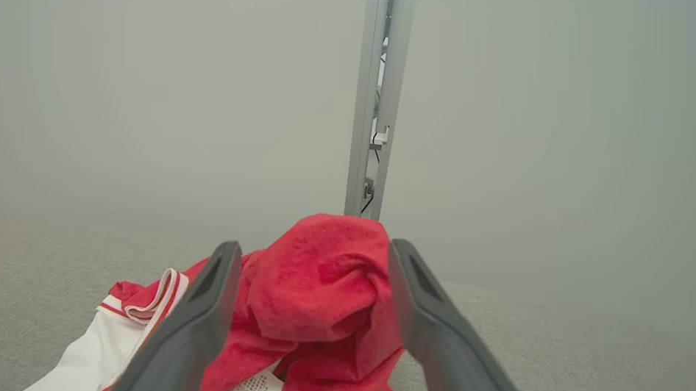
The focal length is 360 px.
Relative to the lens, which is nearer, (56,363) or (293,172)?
(56,363)

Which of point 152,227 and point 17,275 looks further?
point 152,227

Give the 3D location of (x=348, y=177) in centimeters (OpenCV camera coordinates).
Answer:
(-0.2, -3.4, 70.1)

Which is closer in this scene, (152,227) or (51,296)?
(51,296)

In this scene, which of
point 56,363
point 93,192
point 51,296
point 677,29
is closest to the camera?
point 56,363

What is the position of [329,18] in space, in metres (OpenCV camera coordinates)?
(-0.032, -0.300, 0.610)

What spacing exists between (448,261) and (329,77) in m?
0.421

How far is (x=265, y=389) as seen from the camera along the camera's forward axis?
0.777 ft

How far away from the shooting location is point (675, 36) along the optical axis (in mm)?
578

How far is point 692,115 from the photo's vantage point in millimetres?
613

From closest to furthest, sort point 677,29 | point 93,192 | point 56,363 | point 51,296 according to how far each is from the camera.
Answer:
1. point 56,363
2. point 51,296
3. point 677,29
4. point 93,192

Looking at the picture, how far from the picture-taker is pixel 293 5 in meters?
0.605

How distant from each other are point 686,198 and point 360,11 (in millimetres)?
633

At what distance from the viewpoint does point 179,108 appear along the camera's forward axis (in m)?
0.669

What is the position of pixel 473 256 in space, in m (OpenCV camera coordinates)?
(0.238, 0.117, 0.737)

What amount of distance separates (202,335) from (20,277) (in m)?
0.387

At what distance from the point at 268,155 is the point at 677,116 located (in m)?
0.681

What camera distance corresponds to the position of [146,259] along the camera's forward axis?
393 millimetres

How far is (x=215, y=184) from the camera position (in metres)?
0.716

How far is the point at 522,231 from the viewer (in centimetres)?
70.9

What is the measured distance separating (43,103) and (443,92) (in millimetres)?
787

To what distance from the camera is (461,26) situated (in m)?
0.603

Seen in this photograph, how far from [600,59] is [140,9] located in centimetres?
77.8
